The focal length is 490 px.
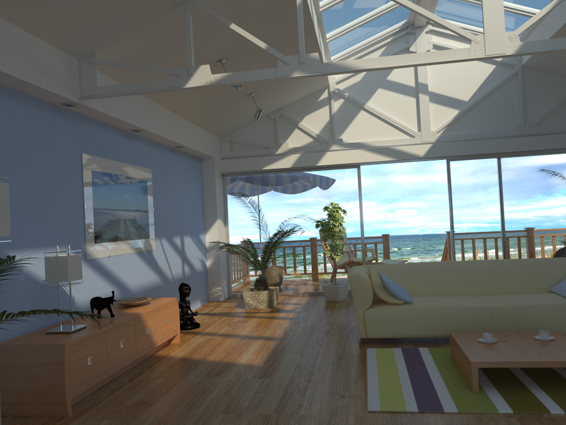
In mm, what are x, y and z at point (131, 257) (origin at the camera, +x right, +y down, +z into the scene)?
(-1586, 465, 5123)

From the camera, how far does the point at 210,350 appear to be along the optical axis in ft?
15.0

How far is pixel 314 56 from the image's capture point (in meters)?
3.67

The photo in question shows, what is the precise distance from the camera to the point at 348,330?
5.09 meters

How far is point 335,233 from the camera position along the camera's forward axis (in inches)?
270

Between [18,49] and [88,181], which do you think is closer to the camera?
[18,49]

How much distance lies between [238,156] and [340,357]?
4.45 meters

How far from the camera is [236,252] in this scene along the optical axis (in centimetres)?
724

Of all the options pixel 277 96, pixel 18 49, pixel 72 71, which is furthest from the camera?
pixel 277 96

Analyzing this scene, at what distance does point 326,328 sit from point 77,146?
3031 mm

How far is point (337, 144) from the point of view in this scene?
7568mm

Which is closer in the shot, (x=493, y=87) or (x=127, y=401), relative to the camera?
(x=127, y=401)

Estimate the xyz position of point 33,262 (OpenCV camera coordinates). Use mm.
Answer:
(-1841, 366, 3625)

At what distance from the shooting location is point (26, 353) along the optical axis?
3113mm

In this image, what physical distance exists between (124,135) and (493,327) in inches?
158

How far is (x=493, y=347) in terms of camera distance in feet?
11.1

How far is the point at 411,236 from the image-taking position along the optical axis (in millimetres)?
13806

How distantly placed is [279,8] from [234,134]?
11.3ft

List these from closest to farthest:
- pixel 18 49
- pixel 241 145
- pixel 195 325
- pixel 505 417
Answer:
pixel 505 417, pixel 18 49, pixel 195 325, pixel 241 145

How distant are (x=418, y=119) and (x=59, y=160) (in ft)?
17.3

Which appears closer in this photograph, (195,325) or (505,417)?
(505,417)

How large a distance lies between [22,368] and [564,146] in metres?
7.13

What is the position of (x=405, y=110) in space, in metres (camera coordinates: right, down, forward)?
(1.86, -1.54, 7.46)
